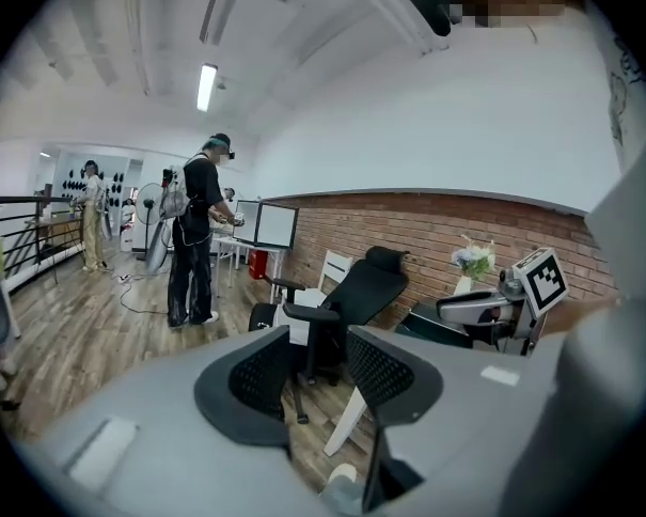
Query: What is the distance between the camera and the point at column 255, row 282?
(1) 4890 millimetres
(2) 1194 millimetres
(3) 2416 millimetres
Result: (3) 2416 millimetres
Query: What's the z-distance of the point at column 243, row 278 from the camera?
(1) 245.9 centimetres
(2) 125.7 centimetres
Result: (1) 245.9 centimetres
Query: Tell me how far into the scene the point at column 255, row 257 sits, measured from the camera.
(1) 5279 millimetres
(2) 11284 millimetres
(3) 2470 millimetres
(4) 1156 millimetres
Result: (3) 2470 millimetres
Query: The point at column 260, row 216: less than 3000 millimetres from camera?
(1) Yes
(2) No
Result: (1) Yes
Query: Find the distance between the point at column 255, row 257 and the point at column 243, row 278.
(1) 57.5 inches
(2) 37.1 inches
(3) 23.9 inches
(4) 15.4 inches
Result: (4) 15.4 inches
